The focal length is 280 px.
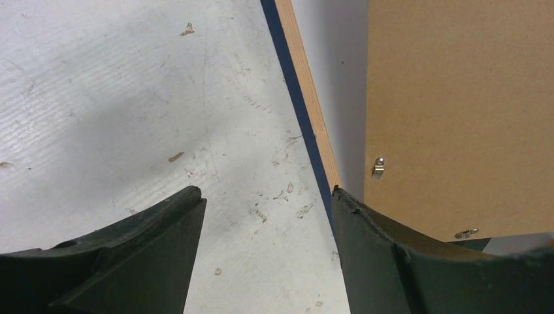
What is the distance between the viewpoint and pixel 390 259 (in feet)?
0.231

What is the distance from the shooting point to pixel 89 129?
0.180m

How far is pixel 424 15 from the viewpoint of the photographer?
20.3 cm

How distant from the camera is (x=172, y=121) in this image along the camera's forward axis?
0.207 m

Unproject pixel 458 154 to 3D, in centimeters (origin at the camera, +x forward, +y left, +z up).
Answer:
(25.0, -16.4, 0.6)

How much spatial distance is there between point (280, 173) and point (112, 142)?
140mm

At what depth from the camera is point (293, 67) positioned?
23.9 cm

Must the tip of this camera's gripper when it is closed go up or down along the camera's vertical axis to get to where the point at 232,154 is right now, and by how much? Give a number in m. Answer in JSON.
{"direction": "up", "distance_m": 0.022}

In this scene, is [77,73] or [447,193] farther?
[447,193]

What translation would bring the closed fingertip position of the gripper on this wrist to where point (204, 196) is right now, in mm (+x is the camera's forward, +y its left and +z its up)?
(81, 52, -12)

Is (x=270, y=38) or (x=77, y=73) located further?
(x=270, y=38)

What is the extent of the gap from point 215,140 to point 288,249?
0.136 meters

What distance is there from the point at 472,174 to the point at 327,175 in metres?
0.132

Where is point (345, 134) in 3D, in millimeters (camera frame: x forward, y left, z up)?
(295, -73, 27)

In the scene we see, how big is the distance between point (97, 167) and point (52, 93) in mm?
51

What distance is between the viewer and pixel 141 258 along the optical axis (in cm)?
8.3

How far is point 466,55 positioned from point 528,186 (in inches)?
5.83

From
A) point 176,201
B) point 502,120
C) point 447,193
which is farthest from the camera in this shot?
point 447,193

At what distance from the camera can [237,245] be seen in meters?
0.255

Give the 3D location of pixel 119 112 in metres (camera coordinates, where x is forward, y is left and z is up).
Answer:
(0.188, 0.104, 0.032)

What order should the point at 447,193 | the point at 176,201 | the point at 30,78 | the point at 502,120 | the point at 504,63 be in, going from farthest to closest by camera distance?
1. the point at 447,193
2. the point at 502,120
3. the point at 504,63
4. the point at 30,78
5. the point at 176,201

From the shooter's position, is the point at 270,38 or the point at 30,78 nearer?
the point at 30,78

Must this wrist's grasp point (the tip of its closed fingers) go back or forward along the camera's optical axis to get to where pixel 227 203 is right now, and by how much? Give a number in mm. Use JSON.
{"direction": "forward", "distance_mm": 92}

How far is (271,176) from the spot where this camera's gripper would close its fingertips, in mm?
112

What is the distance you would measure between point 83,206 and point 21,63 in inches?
3.60

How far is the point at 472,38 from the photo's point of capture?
0.680 ft

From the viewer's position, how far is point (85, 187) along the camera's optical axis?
0.606 ft
